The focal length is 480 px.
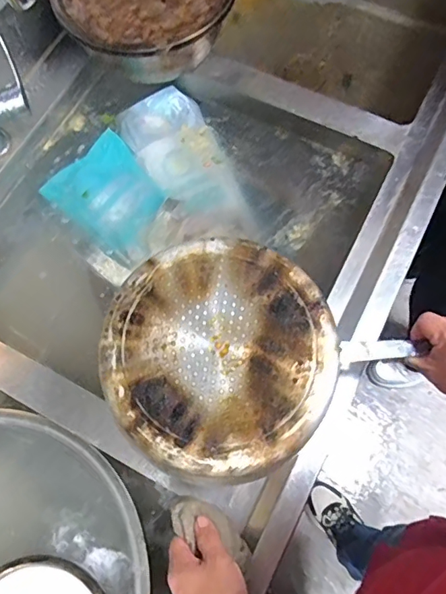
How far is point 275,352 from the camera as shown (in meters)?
0.40

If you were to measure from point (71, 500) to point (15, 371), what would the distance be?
0.21 meters

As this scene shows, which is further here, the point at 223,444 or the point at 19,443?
the point at 19,443

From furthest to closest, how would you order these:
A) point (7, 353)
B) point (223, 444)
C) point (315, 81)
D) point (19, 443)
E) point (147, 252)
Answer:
point (315, 81)
point (147, 252)
point (19, 443)
point (7, 353)
point (223, 444)

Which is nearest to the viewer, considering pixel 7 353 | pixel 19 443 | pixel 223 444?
pixel 223 444

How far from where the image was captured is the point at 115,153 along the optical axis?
2.643 feet

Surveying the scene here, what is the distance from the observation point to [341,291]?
68.8 cm

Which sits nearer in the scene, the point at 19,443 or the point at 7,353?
the point at 7,353

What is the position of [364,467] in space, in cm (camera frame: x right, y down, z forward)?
(39.4, 47.4, 135.2)

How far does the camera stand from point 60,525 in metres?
0.63

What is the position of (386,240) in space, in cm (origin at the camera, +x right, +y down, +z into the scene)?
(22.5, -7.9, 67.7)

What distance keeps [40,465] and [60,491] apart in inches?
1.88

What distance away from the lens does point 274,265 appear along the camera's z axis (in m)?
0.42

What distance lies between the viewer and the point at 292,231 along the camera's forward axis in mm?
748

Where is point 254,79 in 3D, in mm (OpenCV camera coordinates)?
(49, -349, 776)

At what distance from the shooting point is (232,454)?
37.5cm

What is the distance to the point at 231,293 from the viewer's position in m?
0.41

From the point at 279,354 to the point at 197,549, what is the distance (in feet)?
0.71

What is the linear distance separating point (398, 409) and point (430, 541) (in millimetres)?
986

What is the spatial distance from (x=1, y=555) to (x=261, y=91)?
787 millimetres

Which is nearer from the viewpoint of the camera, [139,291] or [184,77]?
[139,291]

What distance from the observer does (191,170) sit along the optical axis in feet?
2.64

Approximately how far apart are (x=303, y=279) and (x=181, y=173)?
456mm
